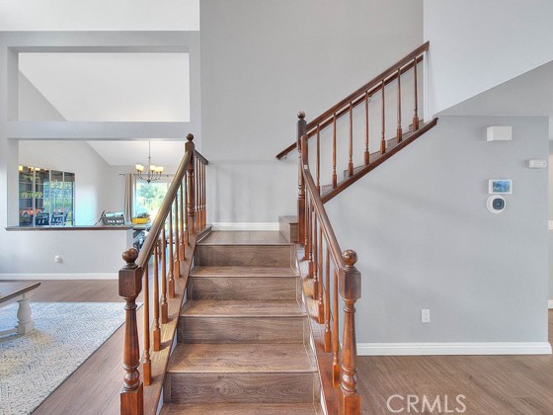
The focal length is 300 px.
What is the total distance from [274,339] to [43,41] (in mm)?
5652

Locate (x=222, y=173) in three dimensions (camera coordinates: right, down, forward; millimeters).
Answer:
(-729, -455, 3935)

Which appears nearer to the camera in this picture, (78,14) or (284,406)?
(284,406)

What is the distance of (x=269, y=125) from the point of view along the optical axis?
12.9 ft

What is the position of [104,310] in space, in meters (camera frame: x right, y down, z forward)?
(-2.14, 1.28, 3.56)

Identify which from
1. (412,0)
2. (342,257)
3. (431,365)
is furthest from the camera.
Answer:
(412,0)

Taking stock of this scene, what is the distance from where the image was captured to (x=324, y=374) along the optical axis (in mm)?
1741

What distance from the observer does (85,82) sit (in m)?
5.81

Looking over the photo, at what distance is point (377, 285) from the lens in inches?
115

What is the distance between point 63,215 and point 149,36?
5.11 meters

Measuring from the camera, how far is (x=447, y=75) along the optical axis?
102 inches

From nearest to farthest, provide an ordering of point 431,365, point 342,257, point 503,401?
point 342,257 < point 503,401 < point 431,365

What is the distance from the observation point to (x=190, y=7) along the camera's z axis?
4.34 metres

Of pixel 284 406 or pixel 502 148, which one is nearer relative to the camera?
pixel 284 406

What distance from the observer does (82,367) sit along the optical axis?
2413mm

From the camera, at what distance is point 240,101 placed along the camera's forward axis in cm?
389

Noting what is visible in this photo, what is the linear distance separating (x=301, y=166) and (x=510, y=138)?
1.99 metres

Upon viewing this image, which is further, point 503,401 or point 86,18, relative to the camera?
point 86,18

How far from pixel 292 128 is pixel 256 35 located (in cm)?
130

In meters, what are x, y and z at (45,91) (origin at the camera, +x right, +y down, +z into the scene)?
(-4.89, -2.46, 6.04)

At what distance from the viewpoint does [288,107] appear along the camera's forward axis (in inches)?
155

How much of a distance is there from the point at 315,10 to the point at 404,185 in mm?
2631

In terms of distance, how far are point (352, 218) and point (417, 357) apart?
1454mm
